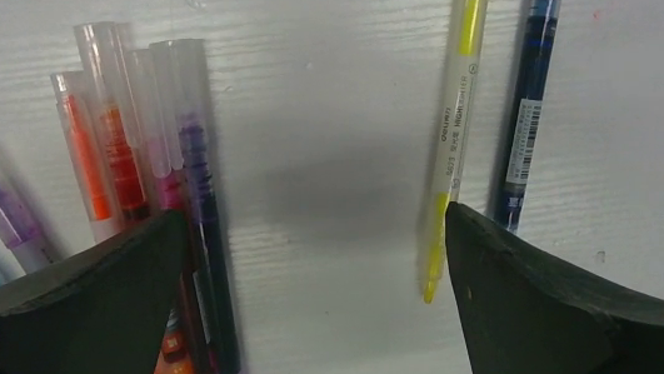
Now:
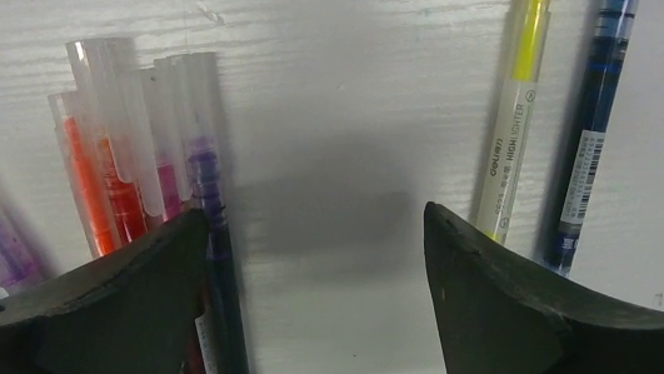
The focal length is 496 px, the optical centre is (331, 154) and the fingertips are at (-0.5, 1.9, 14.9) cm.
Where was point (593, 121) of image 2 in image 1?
[530, 91]
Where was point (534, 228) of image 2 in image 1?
[485, 190]
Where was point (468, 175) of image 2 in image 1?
[423, 143]
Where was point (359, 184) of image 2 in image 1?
[329, 153]
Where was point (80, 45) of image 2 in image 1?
[87, 28]
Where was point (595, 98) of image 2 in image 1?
[531, 70]
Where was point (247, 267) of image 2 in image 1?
[233, 232]
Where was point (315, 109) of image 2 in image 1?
[288, 86]
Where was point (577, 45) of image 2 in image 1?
[514, 25]
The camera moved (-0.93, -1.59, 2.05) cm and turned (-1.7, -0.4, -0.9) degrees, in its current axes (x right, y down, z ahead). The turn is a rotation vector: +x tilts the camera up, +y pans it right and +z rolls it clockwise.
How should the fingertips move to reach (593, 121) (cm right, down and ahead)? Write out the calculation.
In image 1: (530, 91)
Lens distortion: small
With the camera's turn undone = (530, 91) rotated by (1.7, 0.4, 0.9) degrees = (536, 79)
Disparity in x = 536 − 593 = -57 px
Pixels from centre = 536 − 331 = 205 px
Depth = (focal length × move right − pixels from centre × move ahead) ÷ disparity = (496 × (-0.93) − 205 × 2.05) ÷ (-57) = (-461.28 − 420.25) ÷ (-57) = -881.53 ÷ (-57) = 15.5 cm
Right of the camera = (x − centre x) × depth ÷ focal length = (593 − 331) × 15.5 ÷ 496 = 8.2 cm
Down from the camera = (y − centre y) × depth ÷ focal length = (121 − 154) × 15.5 ÷ 496 = -1.0 cm
Offset = (right, down, depth) − fingertips = (8.2, -1.0, 15.5) − (-0.5, 1.9, 14.9) = (8.7, -2.9, 0.6) cm
Would closing now pinch that exact spot? no
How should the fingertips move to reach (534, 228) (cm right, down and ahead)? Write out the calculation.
In image 1: (485, 190)
Lens distortion: small
With the camera's turn undone = (485, 190) rotated by (1.7, 0.4, 0.9) degrees = (488, 178)
Disparity in y = 178 − 228 = -50 px
Pixels from centre = 178 − 154 = 24 px
Depth = (focal length × move down − pixels from centre × move ahead) ÷ disparity = (496 × (-1.59) − 24 × 2.05) ÷ (-50) = (-788.64 − 49.2) ÷ (-50) = -837.84 ÷ (-50) = 16.8 cm
Right of the camera = (x − centre x) × depth ÷ focal length = (534 − 331) × 16.8 ÷ 496 = 6.9 cm
Down from the camera = (y − centre y) × depth ÷ focal length = (228 − 154) × 16.8 ÷ 496 = 2.5 cm
Offset = (right, down, depth) − fingertips = (6.9, 2.5, 16.8) − (-0.5, 1.9, 14.9) = (7.4, 0.6, 1.9) cm
Would closing now pinch that exact spot? no
